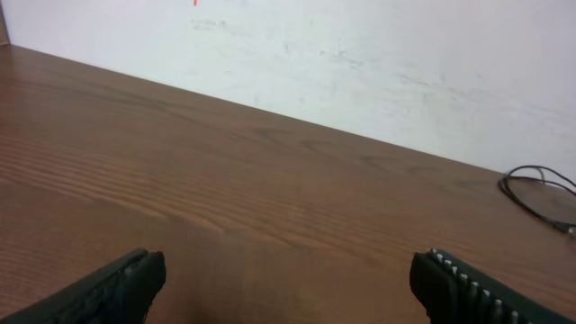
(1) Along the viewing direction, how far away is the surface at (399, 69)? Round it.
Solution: Close to 56 centimeters.
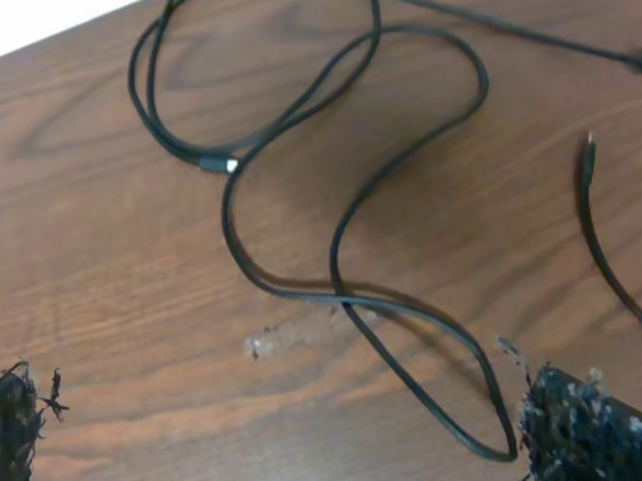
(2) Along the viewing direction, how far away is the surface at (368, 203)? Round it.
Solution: Close to 32 centimeters.
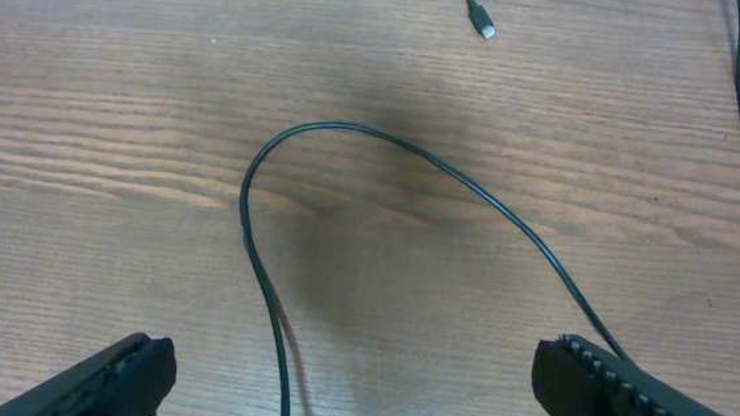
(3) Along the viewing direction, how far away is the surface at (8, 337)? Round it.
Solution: Close to 25 centimeters.
